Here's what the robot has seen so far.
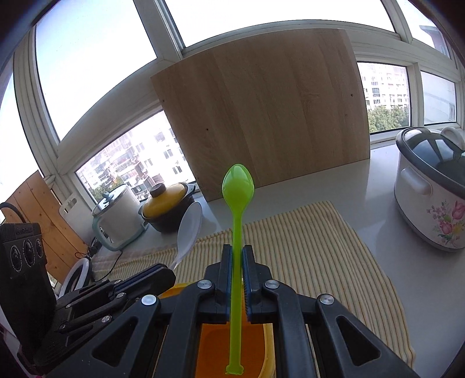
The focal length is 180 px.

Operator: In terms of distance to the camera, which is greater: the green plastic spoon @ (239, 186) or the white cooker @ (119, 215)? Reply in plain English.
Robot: The white cooker is farther.
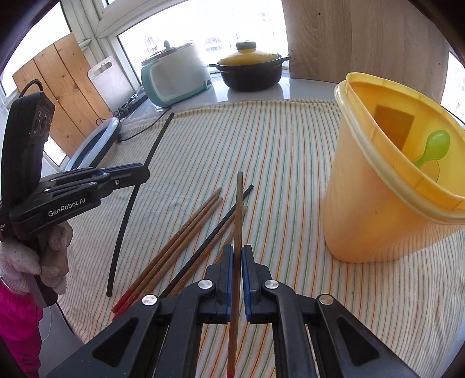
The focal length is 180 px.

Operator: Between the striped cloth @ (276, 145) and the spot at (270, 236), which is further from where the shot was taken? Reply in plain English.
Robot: It's the striped cloth @ (276, 145).
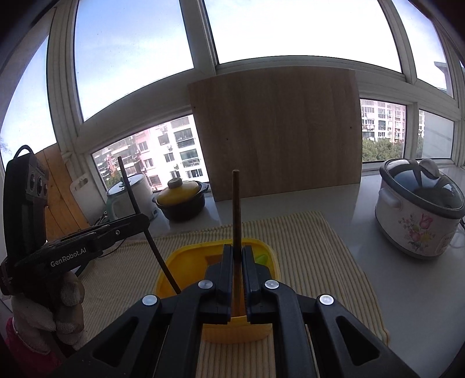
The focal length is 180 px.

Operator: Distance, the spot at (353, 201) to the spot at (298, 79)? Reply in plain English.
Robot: approx 41.2 cm
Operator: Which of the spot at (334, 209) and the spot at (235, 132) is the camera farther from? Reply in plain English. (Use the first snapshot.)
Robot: I'd go with the spot at (235, 132).
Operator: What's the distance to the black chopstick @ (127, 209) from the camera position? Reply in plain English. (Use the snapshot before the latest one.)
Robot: 23.4 cm or so.
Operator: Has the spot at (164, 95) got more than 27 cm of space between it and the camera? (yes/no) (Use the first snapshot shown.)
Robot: yes
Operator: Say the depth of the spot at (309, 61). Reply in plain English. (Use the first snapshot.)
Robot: It's roughly 31.5 cm from the lens.
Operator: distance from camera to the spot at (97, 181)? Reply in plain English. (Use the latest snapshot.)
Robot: About 69.9 cm.
